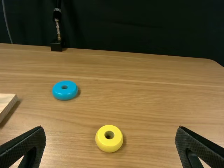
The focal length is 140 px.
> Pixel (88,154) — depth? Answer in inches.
Approximately 9.0 inches.
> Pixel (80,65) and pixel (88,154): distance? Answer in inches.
Somewhere around 12.6 inches.
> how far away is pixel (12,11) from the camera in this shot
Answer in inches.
About 25.2 inches from the camera.
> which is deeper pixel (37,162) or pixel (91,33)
Pixel (91,33), I'd say.
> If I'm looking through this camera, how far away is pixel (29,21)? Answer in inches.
It's about 25.9 inches away.
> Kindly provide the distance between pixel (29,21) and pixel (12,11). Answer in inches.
Best guess: 3.3 inches.
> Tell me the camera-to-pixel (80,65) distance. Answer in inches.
The camera is 18.9 inches from pixel (80,65).
